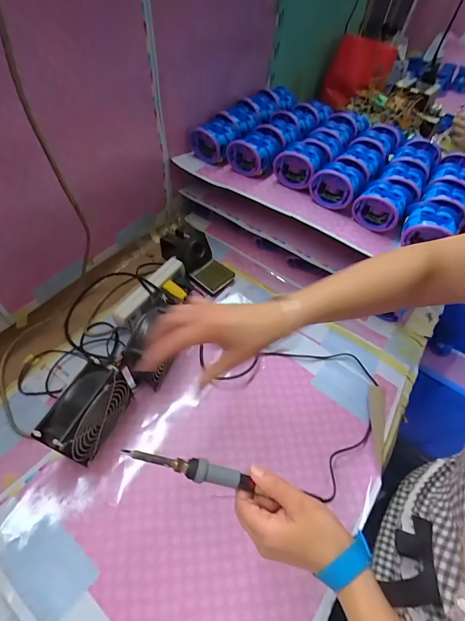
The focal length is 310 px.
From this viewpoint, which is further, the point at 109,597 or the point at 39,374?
the point at 39,374

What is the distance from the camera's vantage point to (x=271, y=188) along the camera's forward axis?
0.627m

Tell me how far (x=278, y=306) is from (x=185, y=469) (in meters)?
0.188

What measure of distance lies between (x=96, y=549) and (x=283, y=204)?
60.4cm

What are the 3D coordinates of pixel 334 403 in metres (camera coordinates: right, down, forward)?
(0.177, 0.161, 0.542)

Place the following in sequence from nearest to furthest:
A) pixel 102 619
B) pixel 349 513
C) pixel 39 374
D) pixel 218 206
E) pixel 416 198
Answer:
pixel 102 619, pixel 349 513, pixel 39 374, pixel 416 198, pixel 218 206

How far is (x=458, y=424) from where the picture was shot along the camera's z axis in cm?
79.8

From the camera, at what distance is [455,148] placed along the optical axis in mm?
1087

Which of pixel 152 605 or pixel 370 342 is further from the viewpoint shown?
pixel 370 342

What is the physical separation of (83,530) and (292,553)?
0.293m

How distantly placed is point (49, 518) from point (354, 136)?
0.891 metres

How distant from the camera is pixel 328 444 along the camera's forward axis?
0.498 metres

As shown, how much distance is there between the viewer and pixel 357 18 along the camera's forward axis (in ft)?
4.003

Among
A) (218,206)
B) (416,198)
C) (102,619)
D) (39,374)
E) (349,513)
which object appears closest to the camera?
(102,619)

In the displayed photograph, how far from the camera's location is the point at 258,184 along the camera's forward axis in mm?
636

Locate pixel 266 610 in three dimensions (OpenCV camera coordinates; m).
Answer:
(0.041, 0.364, 0.380)

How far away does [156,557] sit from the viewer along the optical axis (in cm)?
40.4

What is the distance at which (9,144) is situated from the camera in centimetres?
40.0

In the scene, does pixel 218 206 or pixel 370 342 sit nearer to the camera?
pixel 370 342

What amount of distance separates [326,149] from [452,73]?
1.638 m

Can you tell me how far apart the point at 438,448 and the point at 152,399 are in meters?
0.804

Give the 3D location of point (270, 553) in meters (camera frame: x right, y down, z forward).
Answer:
(0.035, 0.223, 0.289)

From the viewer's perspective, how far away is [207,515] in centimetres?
44.2
